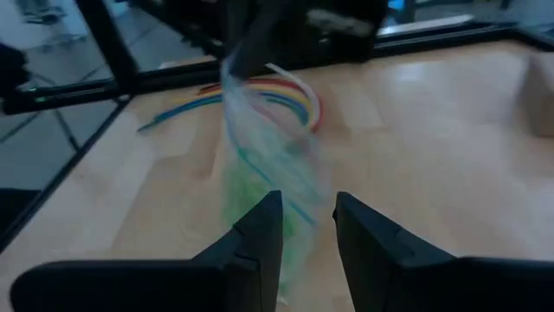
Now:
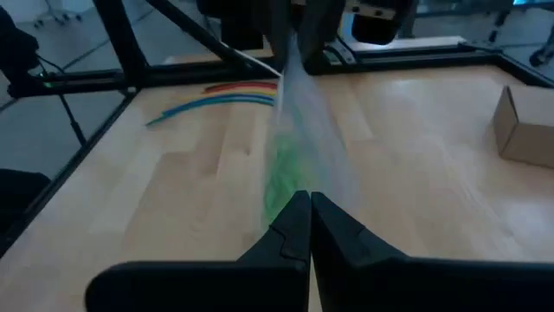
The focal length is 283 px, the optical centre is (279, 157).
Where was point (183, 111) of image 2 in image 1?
[178, 114]
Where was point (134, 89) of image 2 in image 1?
[127, 97]
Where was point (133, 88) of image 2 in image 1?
[126, 96]
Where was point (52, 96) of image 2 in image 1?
[47, 112]
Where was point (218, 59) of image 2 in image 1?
[213, 59]
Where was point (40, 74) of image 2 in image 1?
[30, 89]
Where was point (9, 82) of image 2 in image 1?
[2, 100]
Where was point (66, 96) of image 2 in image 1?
[62, 111]
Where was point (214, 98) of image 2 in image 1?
[210, 98]
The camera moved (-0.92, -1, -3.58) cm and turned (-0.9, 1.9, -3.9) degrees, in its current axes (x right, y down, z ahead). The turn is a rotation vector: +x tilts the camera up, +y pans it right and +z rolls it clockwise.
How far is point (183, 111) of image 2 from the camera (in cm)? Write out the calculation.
Match in image 1: (178, 114)
Lens distortion: small
With the camera's turn undone = (178, 114) rotated by (0.9, -1.9, 3.9) degrees = (170, 102)
Disparity in x = 170 - 183 = -13 px
Pixels from centre = 170 - 279 = -109 px
Depth = (focal length * move right - pixels from centre * move ahead) / disparity = (283 * (-0.92) - (-109) * (-3.58)) / (-13) = (-260.36 - 390.22) / (-13) = -650.58 / (-13) = 50.0 cm
